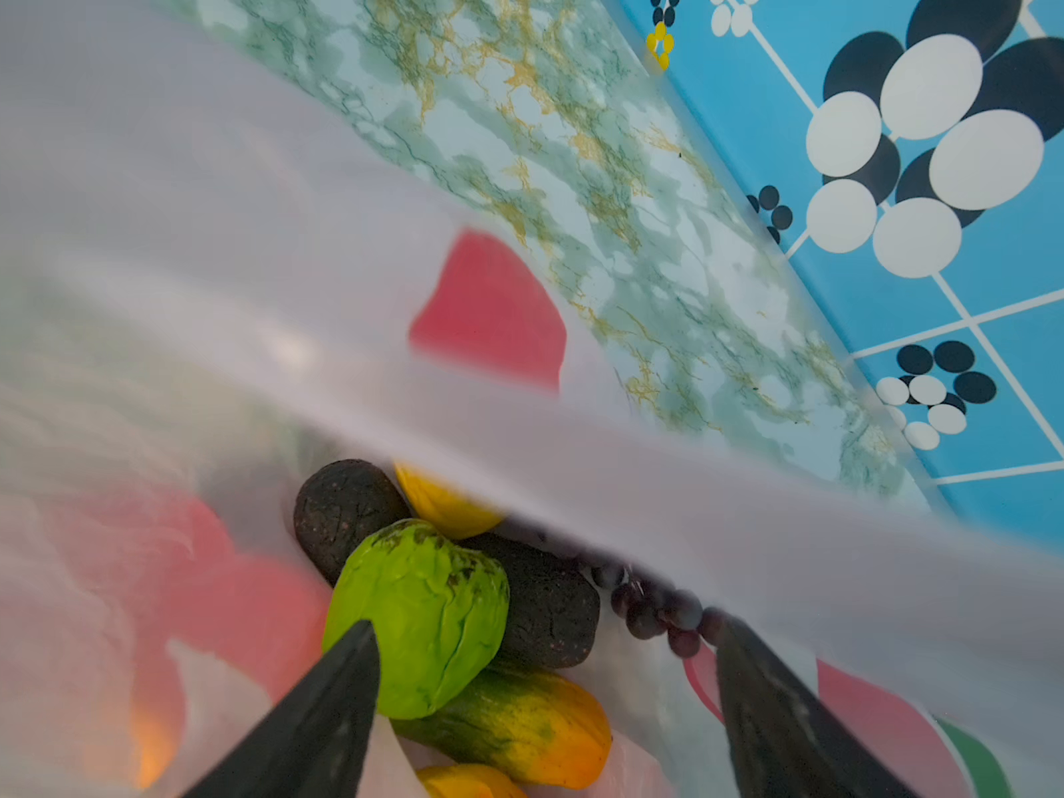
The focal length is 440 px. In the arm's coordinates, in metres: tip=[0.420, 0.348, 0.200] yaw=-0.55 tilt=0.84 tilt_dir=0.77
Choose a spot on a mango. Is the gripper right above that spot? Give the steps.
Mango: pixel (516, 726)
Spot straight below the gripper: (474, 604)
Gap right in the image: about 0.026 m
Gap up in the image: about -0.050 m
Image right, in the arm's axes = (cos(yaw), sin(yaw)) = (cos(-0.55), sin(-0.55)) = (0.853, -0.523)
Image up, in the arm's axes = (-sin(yaw), cos(yaw)) = (0.523, 0.853)
Move = gap right * image right + gap up * image up = 0.026 * (0.853, -0.523) + (-0.050) * (0.523, 0.853) = (-0.004, -0.056) m
Goal = tip + move = (0.420, 0.348) + (-0.004, -0.056) = (0.416, 0.292) m
Distance to move = sqrt((-0.004)^2 + (-0.056)^2) = 0.056 m
Lined up (within 0.02 m)? 0.056 >= 0.02, so no
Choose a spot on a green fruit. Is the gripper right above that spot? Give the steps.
Green fruit: pixel (419, 616)
Spot straight below the gripper: (474, 604)
Gap right in the image: about -0.021 m
Gap up in the image: about -0.004 m
Image right, in the arm's axes = (cos(yaw), sin(yaw)) = (cos(-0.55), sin(-0.55)) = (0.853, -0.523)
Image up, in the arm's axes = (-sin(yaw), cos(yaw)) = (0.523, 0.853)
Move = gap right * image right + gap up * image up = -0.021 * (0.853, -0.523) + (-0.004) * (0.523, 0.853) = (-0.020, 0.008) m
Goal = tip + move = (0.420, 0.348) + (-0.020, 0.008) = (0.400, 0.356) m
Distance to move = sqrt((-0.020)^2 + 0.008^2) = 0.022 m
Lined up (within 0.02 m)? 0.022 >= 0.02, so no
